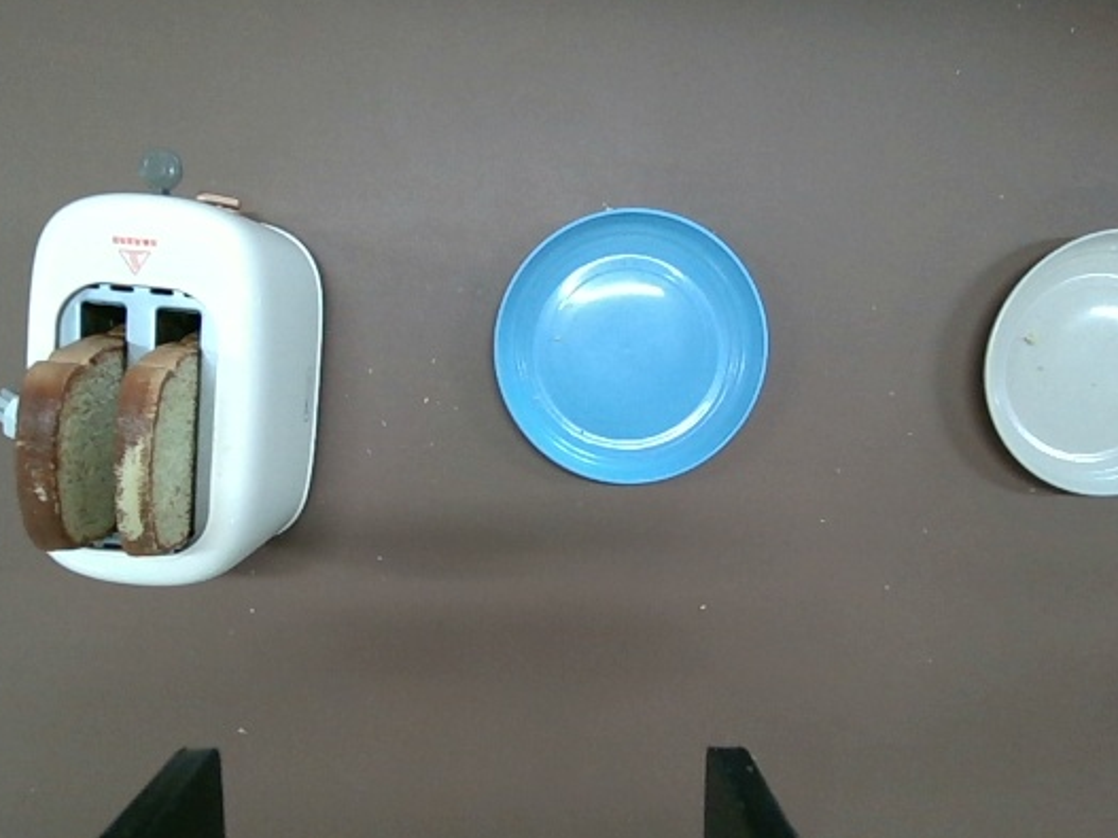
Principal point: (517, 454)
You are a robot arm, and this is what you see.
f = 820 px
Output the position of the slice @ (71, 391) relative to the camera: x, y, z in inches, axes x right, y down, z forward. -> (-8.7, -1.2, 15.8)
